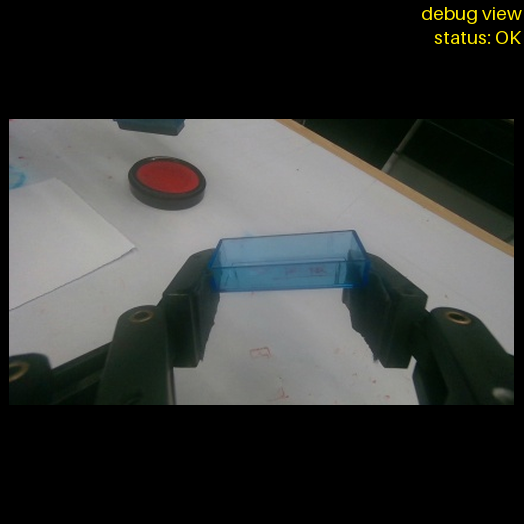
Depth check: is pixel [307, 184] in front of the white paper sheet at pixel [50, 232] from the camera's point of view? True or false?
false
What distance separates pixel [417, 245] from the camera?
11.9in
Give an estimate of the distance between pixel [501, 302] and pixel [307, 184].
9.7in
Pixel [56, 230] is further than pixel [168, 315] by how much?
4.8in
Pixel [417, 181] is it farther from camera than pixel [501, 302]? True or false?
true
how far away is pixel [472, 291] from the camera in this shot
10.7in
